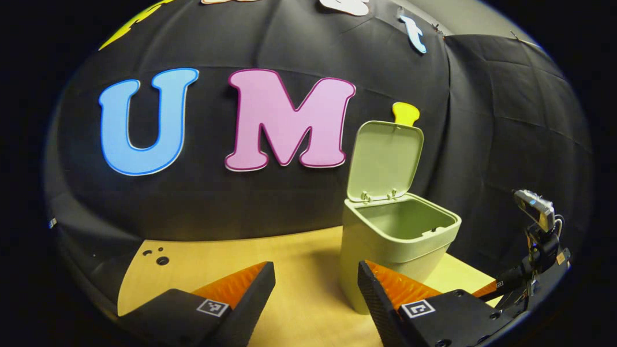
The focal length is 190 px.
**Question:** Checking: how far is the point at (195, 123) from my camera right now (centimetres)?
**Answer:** The depth is 38.6 cm.

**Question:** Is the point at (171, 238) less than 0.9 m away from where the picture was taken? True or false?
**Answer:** true

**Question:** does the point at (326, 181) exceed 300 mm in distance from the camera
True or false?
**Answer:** true

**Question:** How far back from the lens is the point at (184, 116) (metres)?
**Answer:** About 0.364 m from the camera.

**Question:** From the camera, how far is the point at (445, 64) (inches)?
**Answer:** Close to 23.4 in.

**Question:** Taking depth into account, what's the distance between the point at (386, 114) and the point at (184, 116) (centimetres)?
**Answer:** I get 61.2 cm.

